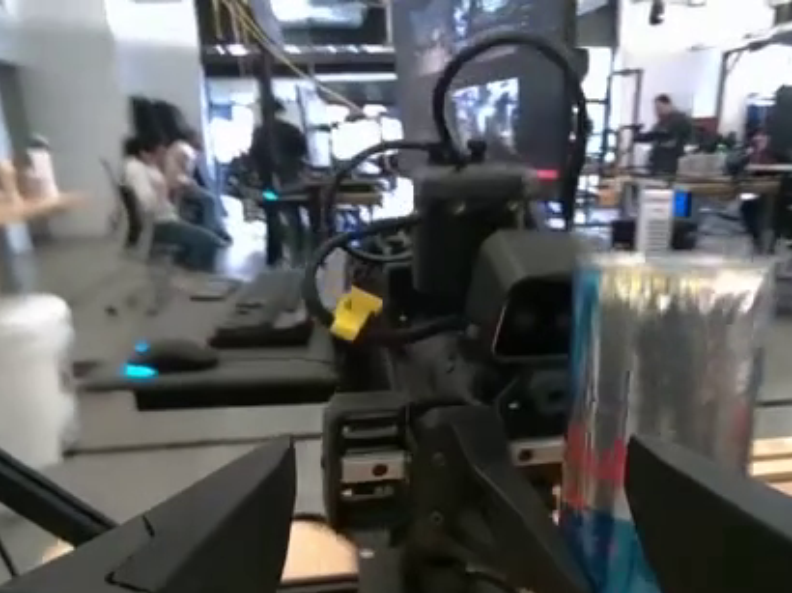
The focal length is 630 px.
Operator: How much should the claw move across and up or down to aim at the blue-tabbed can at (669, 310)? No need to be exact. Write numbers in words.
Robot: Six centimetres to the right; one centimetre up
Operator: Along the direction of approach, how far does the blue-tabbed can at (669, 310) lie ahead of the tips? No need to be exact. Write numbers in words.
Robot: Six centimetres
